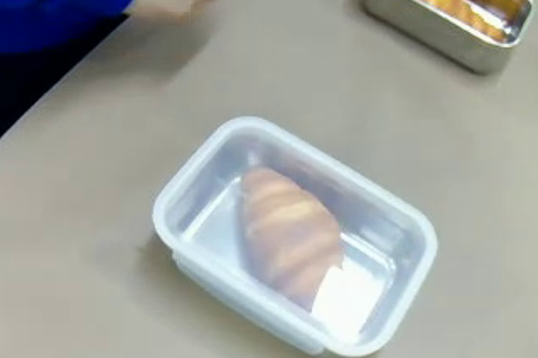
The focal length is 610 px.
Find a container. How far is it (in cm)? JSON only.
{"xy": [387, 242], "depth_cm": 48.9}
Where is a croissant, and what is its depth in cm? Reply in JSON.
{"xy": [289, 232], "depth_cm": 45.2}
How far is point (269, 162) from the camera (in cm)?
49.6
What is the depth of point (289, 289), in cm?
44.9
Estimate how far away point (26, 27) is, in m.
0.533
